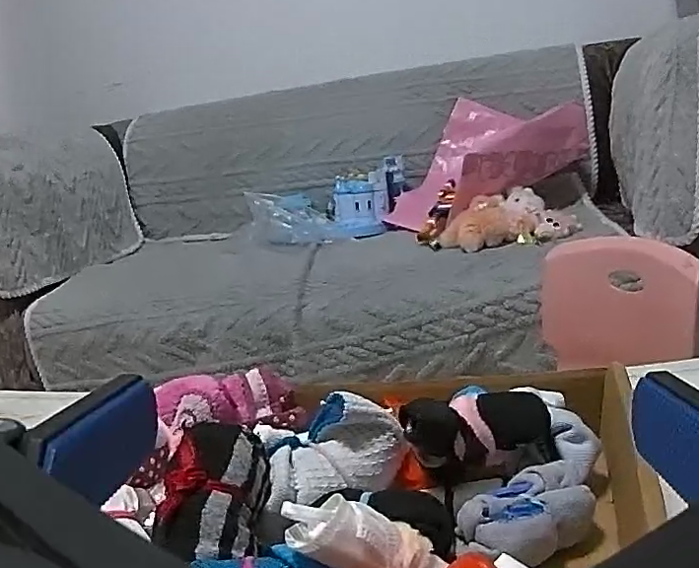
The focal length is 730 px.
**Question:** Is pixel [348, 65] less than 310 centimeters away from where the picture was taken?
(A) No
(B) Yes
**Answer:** B

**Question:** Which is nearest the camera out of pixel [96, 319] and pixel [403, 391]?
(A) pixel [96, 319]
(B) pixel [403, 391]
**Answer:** B

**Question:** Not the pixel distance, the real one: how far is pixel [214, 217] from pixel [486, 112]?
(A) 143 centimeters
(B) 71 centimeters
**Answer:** B

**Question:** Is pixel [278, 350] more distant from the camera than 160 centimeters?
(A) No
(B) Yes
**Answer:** A

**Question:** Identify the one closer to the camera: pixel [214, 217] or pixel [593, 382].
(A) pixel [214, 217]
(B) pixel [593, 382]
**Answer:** B

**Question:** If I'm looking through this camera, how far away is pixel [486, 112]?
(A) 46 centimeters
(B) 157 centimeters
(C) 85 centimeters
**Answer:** B

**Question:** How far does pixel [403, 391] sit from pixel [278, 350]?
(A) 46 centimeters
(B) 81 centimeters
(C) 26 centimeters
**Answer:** B

